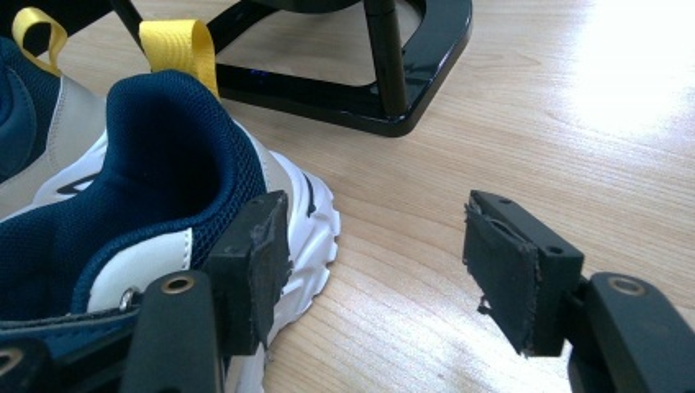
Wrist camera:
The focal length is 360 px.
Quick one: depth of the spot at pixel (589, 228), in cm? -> 16.4
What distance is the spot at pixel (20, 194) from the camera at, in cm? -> 20.8
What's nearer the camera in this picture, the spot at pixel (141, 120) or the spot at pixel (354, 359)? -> spot at pixel (141, 120)
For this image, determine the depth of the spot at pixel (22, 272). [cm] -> 10.6
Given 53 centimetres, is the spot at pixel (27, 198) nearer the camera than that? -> Yes.
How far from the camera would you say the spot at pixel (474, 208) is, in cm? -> 9.7
